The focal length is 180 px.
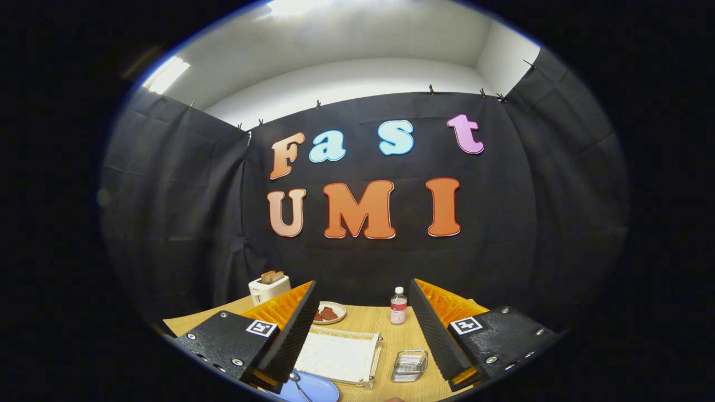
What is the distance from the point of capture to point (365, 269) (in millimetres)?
815

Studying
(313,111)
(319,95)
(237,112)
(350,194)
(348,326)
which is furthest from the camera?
(237,112)

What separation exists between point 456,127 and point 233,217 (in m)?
1.464

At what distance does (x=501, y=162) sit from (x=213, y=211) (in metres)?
1.643

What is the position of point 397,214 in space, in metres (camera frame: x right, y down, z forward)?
(0.156, 0.031, 0.801)

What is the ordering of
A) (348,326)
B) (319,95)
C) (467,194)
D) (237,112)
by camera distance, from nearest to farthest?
(348,326)
(467,194)
(319,95)
(237,112)

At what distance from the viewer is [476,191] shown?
71.1cm

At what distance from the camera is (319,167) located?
93.9cm

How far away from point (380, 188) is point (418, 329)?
69.4 centimetres

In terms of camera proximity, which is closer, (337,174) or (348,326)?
(348,326)

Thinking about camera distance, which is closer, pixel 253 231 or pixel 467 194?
pixel 467 194

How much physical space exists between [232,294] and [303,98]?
1.805 meters

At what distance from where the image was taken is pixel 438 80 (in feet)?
3.058

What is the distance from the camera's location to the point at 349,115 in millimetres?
935

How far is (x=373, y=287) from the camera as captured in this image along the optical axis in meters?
0.792

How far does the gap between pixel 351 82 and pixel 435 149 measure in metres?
1.033

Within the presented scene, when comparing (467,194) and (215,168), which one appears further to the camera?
(215,168)

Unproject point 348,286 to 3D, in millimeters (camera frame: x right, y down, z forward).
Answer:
(-69, 442, 828)

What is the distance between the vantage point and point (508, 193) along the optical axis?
2.161 feet

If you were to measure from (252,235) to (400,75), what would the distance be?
173.8cm

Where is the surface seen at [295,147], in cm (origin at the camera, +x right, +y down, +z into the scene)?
(-40.8, -42.6, 100.8)

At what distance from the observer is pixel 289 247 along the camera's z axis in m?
0.947

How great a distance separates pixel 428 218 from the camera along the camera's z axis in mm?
761
